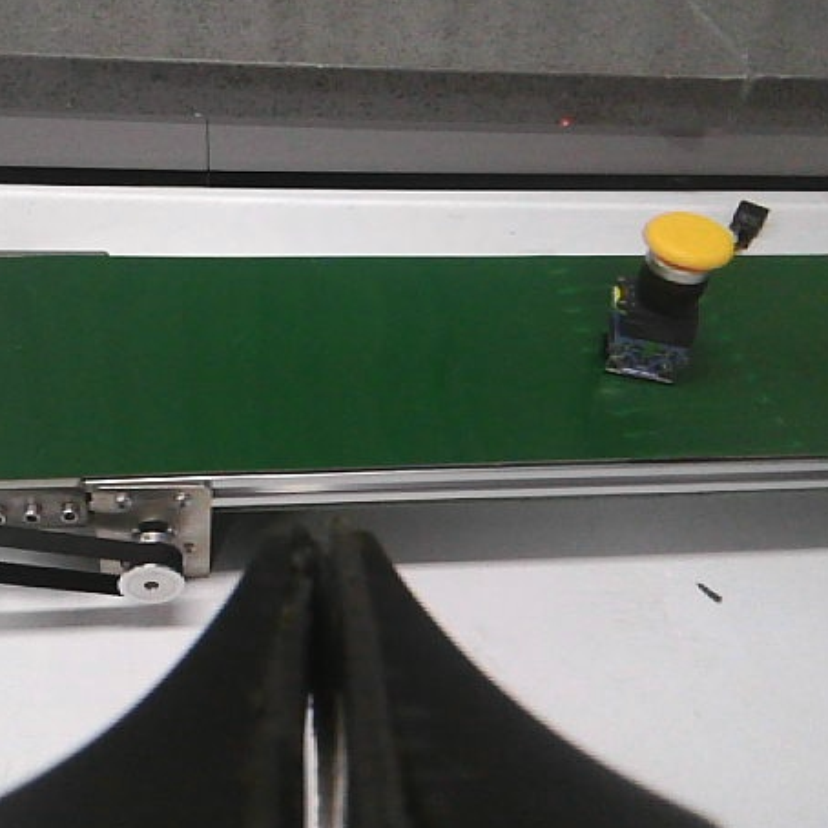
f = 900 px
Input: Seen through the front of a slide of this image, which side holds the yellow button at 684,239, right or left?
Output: right
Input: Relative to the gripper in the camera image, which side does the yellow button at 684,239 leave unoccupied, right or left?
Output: left
